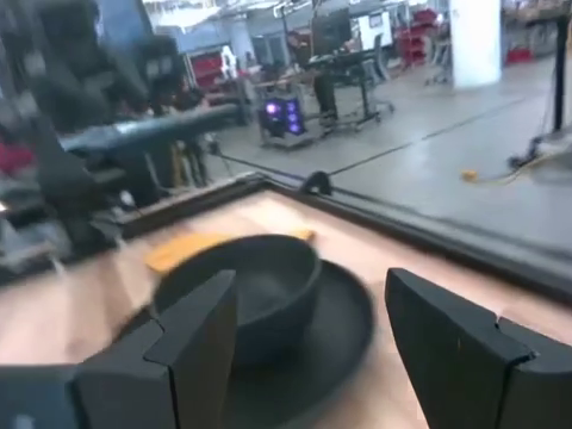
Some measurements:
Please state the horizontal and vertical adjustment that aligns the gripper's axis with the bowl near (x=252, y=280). Left 36 millimeters and down 152 millimeters
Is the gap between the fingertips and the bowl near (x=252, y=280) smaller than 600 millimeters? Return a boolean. True
